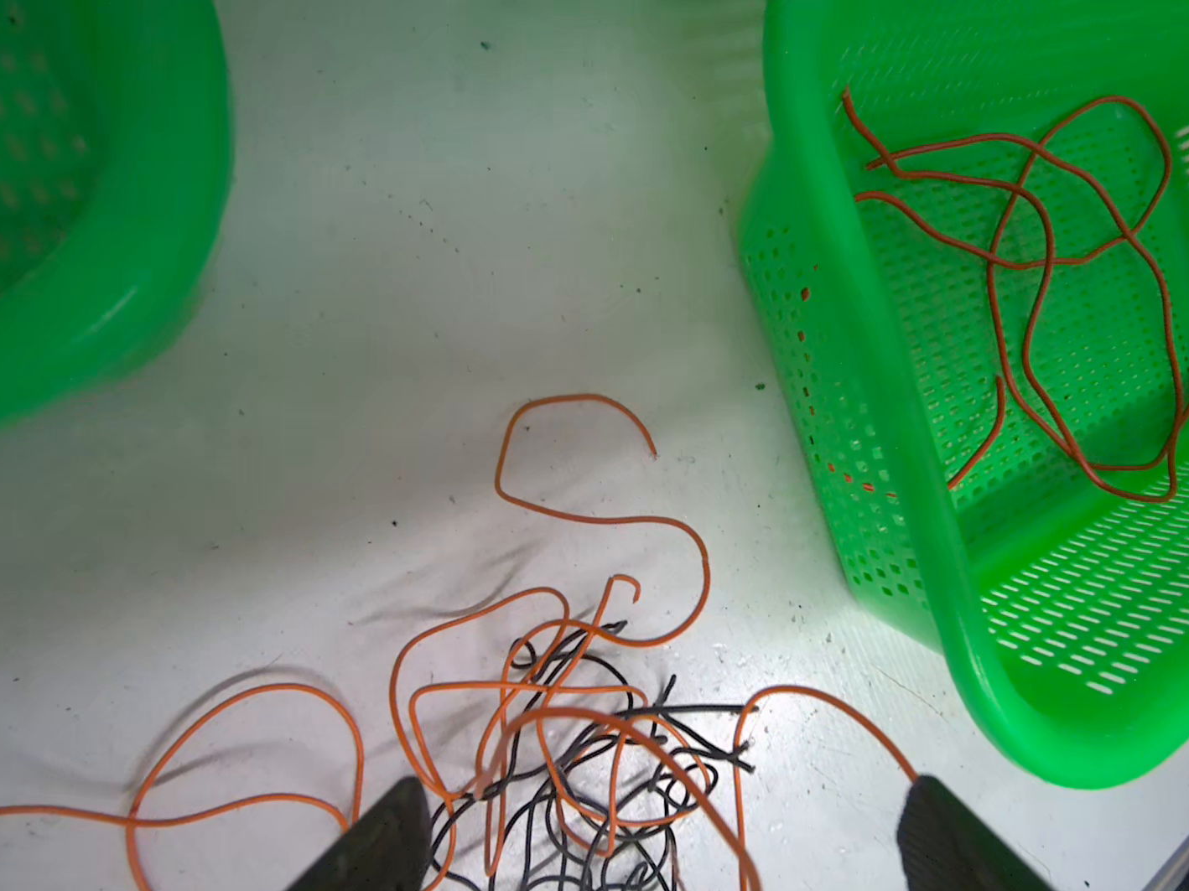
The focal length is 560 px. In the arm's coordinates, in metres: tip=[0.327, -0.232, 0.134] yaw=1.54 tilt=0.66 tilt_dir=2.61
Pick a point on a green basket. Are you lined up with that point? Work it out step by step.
Green basket: at (813, 348)
Spot straight below the gripper: (544, 673)
Gap right in the picture ≈ 0.088 m
Gap up in the picture ≈ 0.111 m
Picture right, in the arm's axes = (cos(yaw), sin(yaw)) = (cos(1.54), sin(1.54)) = (0.031, 1.000)
Picture up, in the arm's axes = (-sin(yaw), cos(yaw)) = (-1.000, 0.031)
Move = gap right · picture right + gap up · picture up = 0.088 · (0.031, 1.000) + 0.111 · (-1.000, 0.031) = (-0.108, 0.091) m
Goal = tip + move = (0.327, -0.232) + (-0.108, 0.091) = (0.219, -0.141) m
Distance to move = √((-0.108)² + 0.091²) = 0.141 m
Lined up (within 0.02 m)? 0.141 ≥ 0.02, so no
